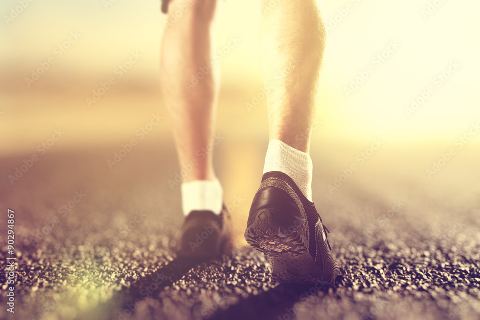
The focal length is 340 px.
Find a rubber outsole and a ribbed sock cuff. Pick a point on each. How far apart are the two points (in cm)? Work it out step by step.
Rubber outsole: pixel (284, 250), depth ≈ 48.5 cm
Ribbed sock cuff: pixel (290, 165), depth ≈ 52.8 cm
Offset in the image plane ≈ 12.1 cm
Depth offset = 52.8 − 48.5 = 4.3 cm
Distance = √(offset in the image plane² + depth offset²) = √(12.1² + 4.3²) = 12.8 cm
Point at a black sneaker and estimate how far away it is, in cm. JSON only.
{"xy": [290, 232], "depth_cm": 46.2}
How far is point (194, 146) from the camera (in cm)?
75.8
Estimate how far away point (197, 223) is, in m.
0.703
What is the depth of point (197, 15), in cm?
73.8
